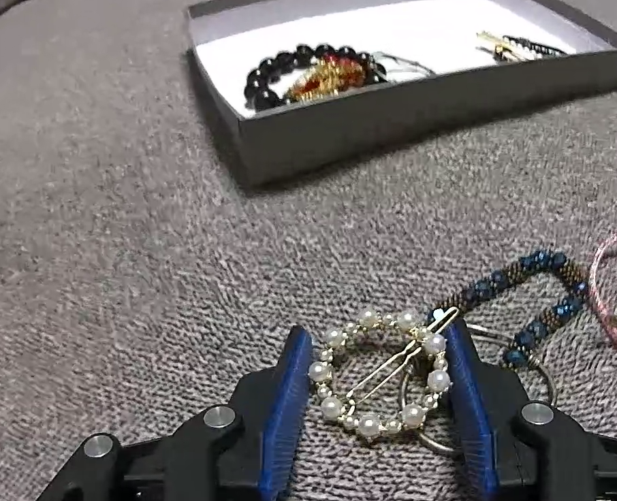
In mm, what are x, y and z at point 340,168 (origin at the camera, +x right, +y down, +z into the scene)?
(14, -36, 184)

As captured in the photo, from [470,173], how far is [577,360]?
9.6 centimetres

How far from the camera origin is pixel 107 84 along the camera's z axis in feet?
0.879

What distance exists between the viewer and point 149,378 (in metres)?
0.124

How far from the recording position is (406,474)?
0.329ft

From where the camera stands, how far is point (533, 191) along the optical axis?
0.537 feet

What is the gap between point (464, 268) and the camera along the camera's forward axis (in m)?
0.143

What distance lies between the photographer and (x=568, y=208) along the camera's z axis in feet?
0.513

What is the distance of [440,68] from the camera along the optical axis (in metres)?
0.245

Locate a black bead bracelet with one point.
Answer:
(278, 73)

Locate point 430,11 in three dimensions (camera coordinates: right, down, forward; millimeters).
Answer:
(99, -209, 312)

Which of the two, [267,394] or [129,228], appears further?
[129,228]

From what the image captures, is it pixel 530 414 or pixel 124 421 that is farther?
pixel 124 421

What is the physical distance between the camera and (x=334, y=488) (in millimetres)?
99

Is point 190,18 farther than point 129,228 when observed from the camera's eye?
Yes

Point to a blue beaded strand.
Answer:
(566, 309)

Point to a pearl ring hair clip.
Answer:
[381,376]

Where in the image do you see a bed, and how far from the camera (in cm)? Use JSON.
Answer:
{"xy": [40, 206], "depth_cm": 18.8}

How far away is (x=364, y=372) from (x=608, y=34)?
316 mm

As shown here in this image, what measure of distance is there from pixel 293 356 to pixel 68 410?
82 mm

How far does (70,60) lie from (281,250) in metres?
0.311

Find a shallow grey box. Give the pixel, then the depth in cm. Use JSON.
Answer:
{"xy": [435, 104], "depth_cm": 18.3}
